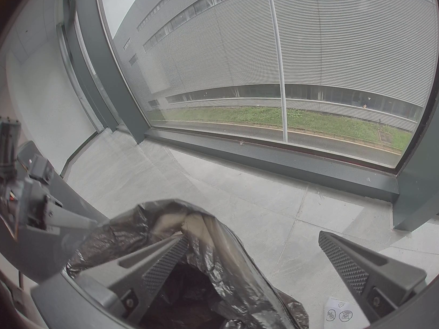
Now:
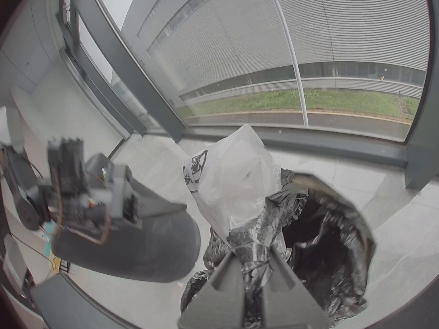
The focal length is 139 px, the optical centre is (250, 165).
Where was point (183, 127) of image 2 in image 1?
[147, 128]
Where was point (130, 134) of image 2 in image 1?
[104, 127]
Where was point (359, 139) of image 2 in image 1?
[338, 162]
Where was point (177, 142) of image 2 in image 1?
[138, 142]
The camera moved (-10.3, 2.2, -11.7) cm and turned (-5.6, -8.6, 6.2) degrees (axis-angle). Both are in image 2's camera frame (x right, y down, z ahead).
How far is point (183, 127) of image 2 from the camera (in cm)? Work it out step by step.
In image 1: (147, 128)
Lens distortion: too large to triangulate
Depth by eye ≈ 104.7 cm
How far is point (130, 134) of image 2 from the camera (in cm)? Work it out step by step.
In image 1: (104, 127)
Lens distortion: too large to triangulate
Depth by eye ≈ 248.6 cm
